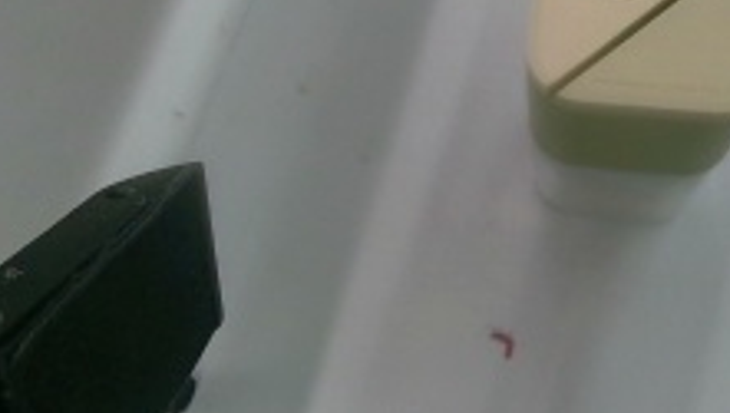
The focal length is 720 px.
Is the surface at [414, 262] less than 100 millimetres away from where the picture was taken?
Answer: no
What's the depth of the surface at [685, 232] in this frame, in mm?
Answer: About 258 millimetres.
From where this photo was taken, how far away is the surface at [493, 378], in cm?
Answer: It's 26.3 centimetres away.
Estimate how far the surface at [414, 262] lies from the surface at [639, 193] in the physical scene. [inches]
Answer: 3.5 inches
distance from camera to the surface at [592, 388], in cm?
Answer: I'd say 25.4 centimetres.
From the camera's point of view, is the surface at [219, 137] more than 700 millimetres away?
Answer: no
